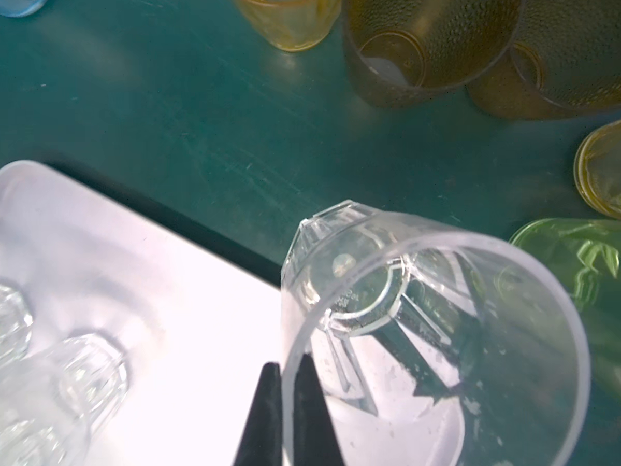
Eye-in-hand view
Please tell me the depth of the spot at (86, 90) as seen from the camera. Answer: About 24.6 cm
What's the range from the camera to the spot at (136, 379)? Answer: About 26.9 cm
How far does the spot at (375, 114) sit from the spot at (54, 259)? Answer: About 26.4 cm
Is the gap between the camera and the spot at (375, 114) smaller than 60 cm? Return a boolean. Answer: True
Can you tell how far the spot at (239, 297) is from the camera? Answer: About 25.9 cm
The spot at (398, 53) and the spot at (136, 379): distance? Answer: About 29.1 cm
